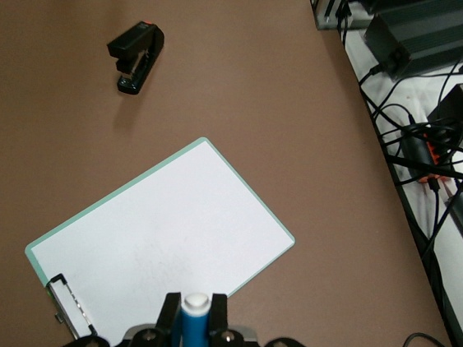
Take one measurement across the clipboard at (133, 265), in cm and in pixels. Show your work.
True size: about 30.7 cm
Edge pixels: (59, 312), (253, 192)
Apparent size = sqrt((253 - 59)^2 + (312 - 192)^2) = 228 px
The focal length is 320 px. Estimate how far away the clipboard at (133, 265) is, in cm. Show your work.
Distance = focal length * true size / apparent size = 320 * 30.7 / 228 = 43.1 cm
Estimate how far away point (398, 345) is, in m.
0.40
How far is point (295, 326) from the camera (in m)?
0.41
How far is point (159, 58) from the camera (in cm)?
58.3
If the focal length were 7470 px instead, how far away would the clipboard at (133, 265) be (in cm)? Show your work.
Distance = focal length * true size / apparent size = 7470 * 30.7 / 228 = 1005.8 cm
